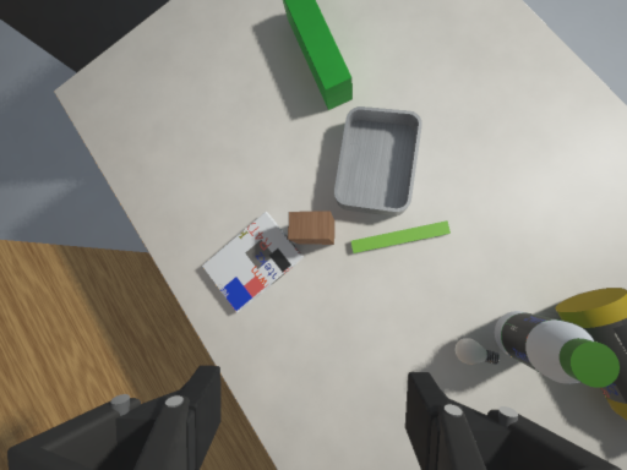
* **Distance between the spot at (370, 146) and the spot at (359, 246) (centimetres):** 11
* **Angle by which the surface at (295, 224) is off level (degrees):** 1
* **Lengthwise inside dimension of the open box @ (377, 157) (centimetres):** 10
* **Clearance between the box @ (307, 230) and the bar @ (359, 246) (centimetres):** 2
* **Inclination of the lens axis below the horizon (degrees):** 80
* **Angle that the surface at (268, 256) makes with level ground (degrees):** 0
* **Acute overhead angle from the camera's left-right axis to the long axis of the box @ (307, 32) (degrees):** 68
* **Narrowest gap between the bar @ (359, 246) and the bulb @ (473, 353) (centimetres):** 11
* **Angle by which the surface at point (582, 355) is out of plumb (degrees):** 90
